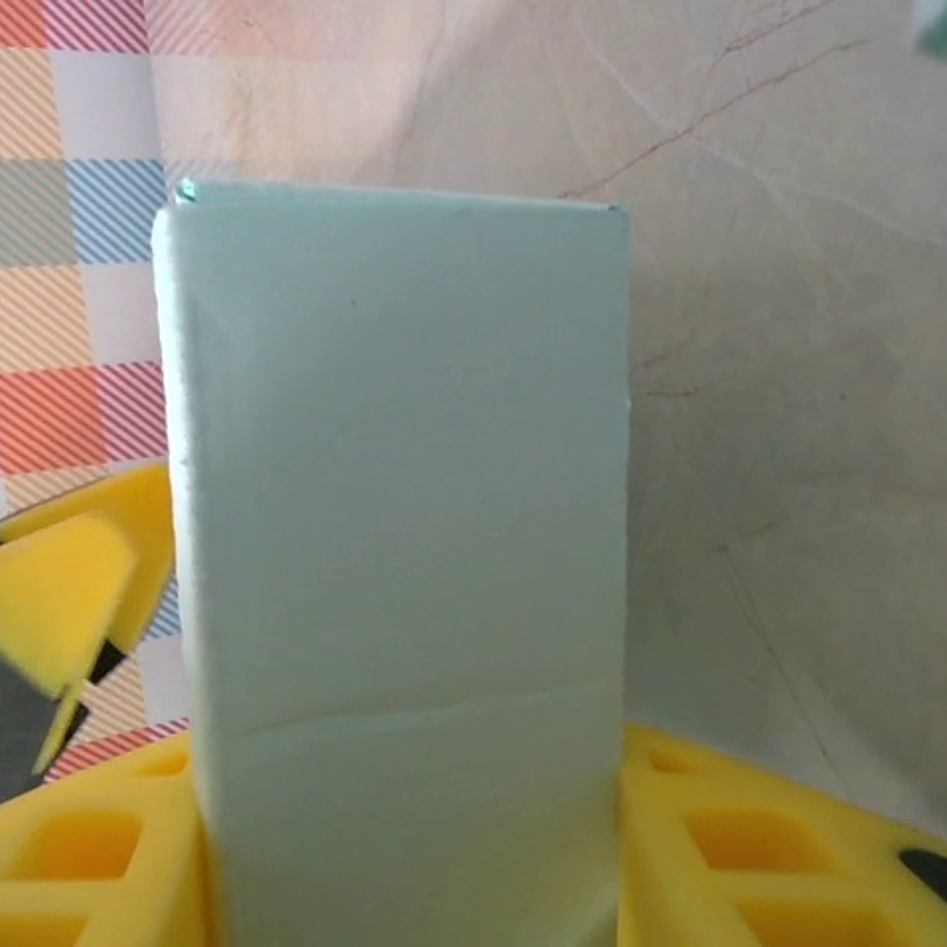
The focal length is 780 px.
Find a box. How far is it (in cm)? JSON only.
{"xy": [393, 454], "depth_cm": 6.8}
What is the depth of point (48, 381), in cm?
67.0
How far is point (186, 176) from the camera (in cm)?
52.0
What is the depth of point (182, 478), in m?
0.066
